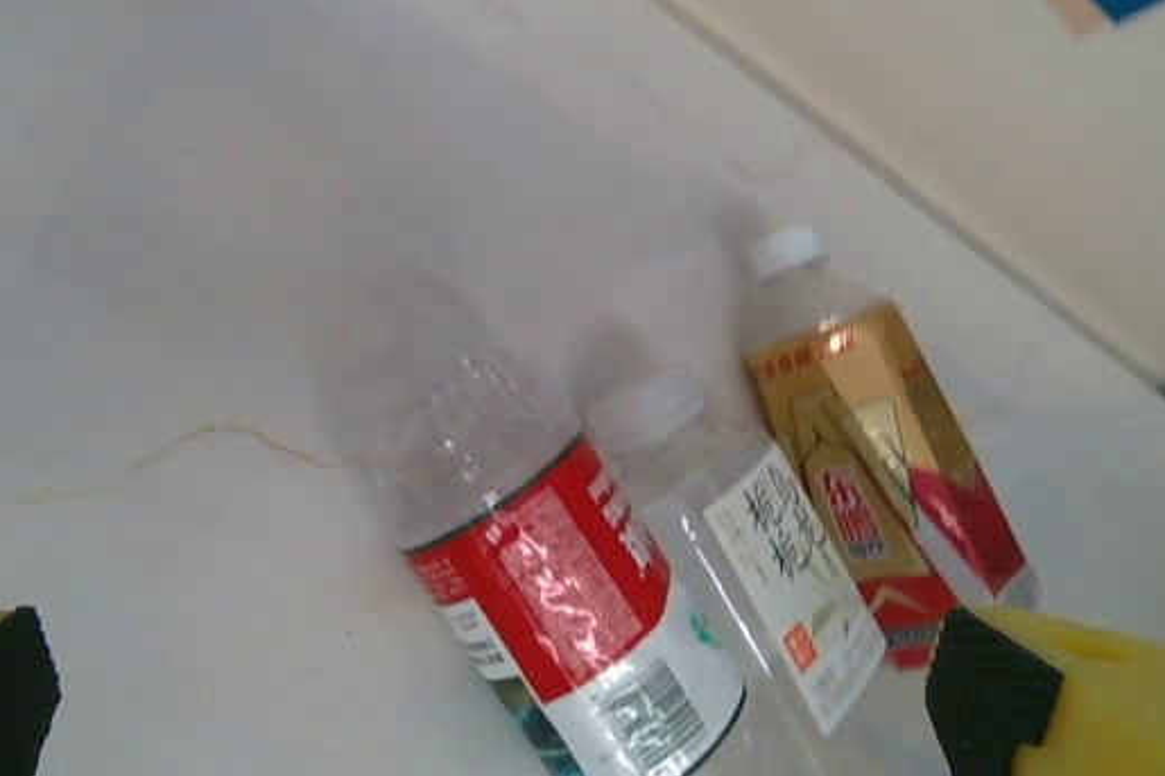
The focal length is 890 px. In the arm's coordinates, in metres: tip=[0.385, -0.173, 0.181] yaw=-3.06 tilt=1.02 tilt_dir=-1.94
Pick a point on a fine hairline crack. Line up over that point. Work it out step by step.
Fine hairline crack: at (152, 455)
Where the gripper would land: (98, 697)
Offset right in the picture ≈ 0.005 m
Offset up in the picture ≈ 0.061 m
Picture right, in the arm's axes = (cos(yaw), sin(yaw)) = (cos(-3.06), sin(-3.06)) = (-0.997, -0.082)
Picture up, in the arm's axes = (-sin(yaw), cos(yaw)) = (0.082, -0.997)
Move = offset right * picture right + offset up * picture up = 0.005 * (-0.997, -0.082) + 0.061 * (0.082, -0.997) = (0.000, -0.061) m
Target = tip + move = (0.385, -0.173) + (0.000, -0.061) = (0.385, -0.234) m
Length of the move = sqrt(0.000^2 + (-0.061)^2) = 0.061 m
Already lined up (within 0.02 m)? 0.061 >= 0.02, so no
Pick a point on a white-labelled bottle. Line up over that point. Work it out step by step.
White-labelled bottle: at (761, 596)
Where the gripper would land: (98, 697)
Offset right in the picture ≈ 0.184 m
Offset up in the picture ≈ 0.029 m
Picture right, in the arm's axes = (cos(yaw), sin(yaw)) = (cos(-3.06), sin(-3.06)) = (-0.997, -0.082)
Picture up, in the arm's axes = (-sin(yaw), cos(yaw)) = (0.082, -0.997)
Move = offset right * picture right + offset up * picture up = 0.184 * (-0.997, -0.082) + 0.029 * (0.082, -0.997) = (-0.181, -0.044) m
Target = tip + move = (0.385, -0.173) + (-0.181, -0.044) = (0.204, -0.217) m
Length of the move = sqrt((-0.181)^2 + (-0.044)^2) = 0.186 m
Already lined up (within 0.02 m)? 0.186 >= 0.02, so no
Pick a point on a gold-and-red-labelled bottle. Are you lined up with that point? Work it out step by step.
Gold-and-red-labelled bottle: at (869, 460)
Where the gripper would land: (98, 697)
Offset right in the picture ≈ 0.260 m
Offset up in the picture ≈ 0.085 m
Picture right, in the arm's axes = (cos(yaw), sin(yaw)) = (cos(-3.06), sin(-3.06)) = (-0.997, -0.082)
Picture up, in the arm's axes = (-sin(yaw), cos(yaw)) = (0.082, -0.997)
Move = offset right * picture right + offset up * picture up = 0.260 * (-0.997, -0.082) + 0.085 * (0.082, -0.997) = (-0.252, -0.106) m
Target = tip + move = (0.385, -0.173) + (-0.252, -0.106) = (0.133, -0.279) m
Length of the move = sqrt((-0.252)^2 + (-0.106)^2) = 0.273 m
Lined up (within 0.02 m)? 0.273 >= 0.02, so no
